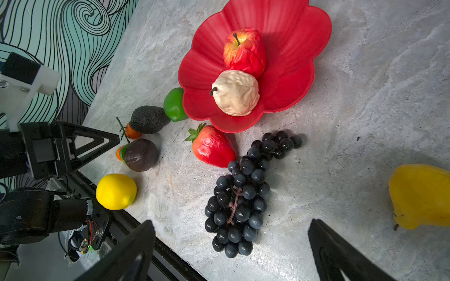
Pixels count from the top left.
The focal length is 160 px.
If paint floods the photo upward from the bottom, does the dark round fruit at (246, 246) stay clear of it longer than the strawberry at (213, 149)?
no

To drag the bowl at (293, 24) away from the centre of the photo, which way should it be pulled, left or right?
right

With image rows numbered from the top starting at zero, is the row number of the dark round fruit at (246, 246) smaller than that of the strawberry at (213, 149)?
no

